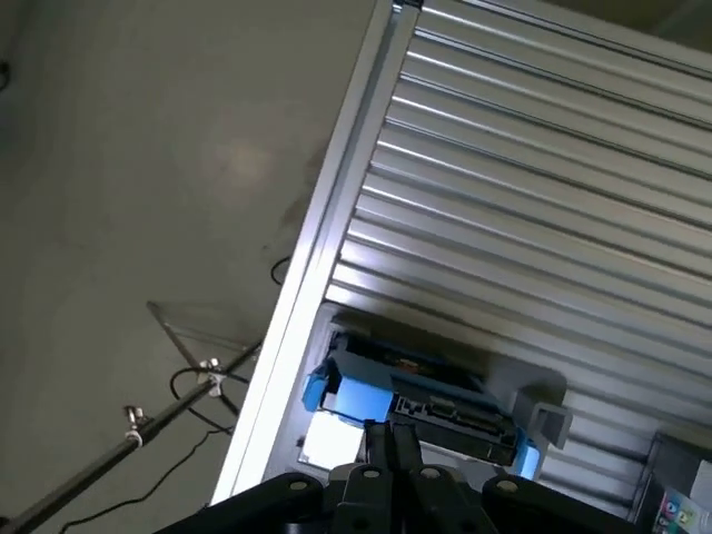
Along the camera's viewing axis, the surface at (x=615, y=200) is 36 centimeters out.
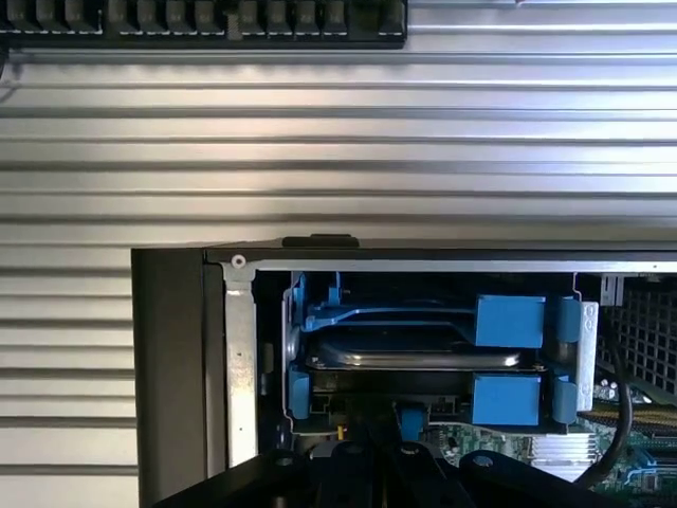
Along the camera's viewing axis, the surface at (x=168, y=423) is 15 centimeters out.
